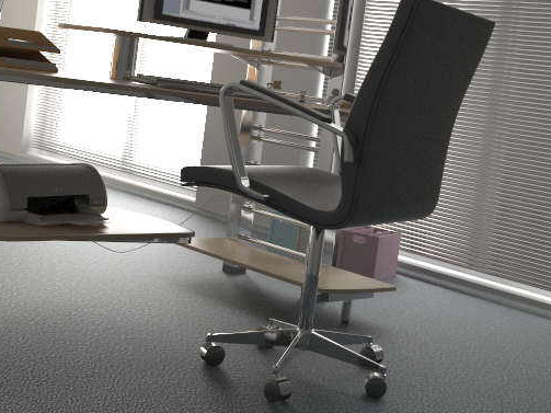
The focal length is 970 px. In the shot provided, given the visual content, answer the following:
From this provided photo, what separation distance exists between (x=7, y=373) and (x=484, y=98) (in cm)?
245

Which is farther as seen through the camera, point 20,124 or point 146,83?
point 20,124

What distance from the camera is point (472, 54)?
260 centimetres

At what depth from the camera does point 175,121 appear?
6.02 m

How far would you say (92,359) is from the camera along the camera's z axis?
8.78 ft

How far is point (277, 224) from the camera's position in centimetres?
453

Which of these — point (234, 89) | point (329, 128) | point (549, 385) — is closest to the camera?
point (329, 128)

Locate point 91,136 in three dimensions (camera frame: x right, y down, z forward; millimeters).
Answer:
(-1227, -477, 6708)

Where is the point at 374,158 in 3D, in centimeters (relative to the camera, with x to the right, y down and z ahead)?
(24, -12, 238)

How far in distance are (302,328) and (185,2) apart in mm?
1288

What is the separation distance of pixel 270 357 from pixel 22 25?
485cm

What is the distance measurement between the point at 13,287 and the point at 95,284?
294mm

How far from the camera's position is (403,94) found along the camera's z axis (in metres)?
2.40

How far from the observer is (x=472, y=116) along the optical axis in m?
4.21

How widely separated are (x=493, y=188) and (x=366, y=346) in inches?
58.7

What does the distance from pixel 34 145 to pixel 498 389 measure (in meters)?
4.98

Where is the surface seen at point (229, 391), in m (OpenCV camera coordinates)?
(-0.11, 0.47, 2.53)

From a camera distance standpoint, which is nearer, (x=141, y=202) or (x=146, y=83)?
(x=146, y=83)

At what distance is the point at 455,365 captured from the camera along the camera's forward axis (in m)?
2.99

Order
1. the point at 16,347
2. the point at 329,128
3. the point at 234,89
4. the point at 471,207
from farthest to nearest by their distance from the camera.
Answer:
the point at 471,207 → the point at 16,347 → the point at 234,89 → the point at 329,128

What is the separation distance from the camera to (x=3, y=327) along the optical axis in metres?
2.89

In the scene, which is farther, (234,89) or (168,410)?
(234,89)

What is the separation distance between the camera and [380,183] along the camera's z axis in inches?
96.0
